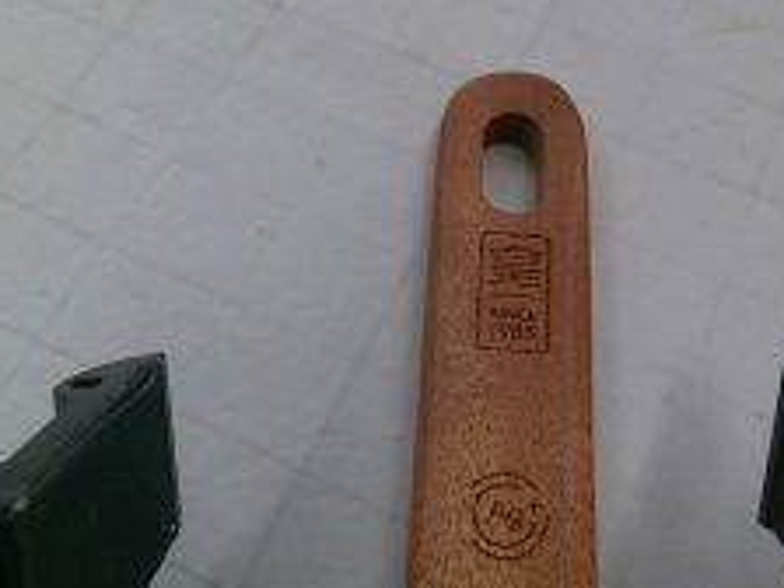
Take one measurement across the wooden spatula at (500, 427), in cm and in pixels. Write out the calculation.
True size ≈ 2.4 cm
Endpoints: (421, 427), (589, 427)
Size in pixels = 589 - 421 = 168 px
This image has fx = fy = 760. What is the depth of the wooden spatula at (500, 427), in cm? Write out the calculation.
Distance = focal length * true size / size in pixels = 760 * 2.4 / 168 = 10.9 cm
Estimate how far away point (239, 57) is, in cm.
14.1
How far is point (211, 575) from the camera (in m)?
0.10
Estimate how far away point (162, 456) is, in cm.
9.1
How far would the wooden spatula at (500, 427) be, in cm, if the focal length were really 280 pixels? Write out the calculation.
Distance = focal length * true size / size in pixels = 280 * 2.4 / 168 = 4.0 cm
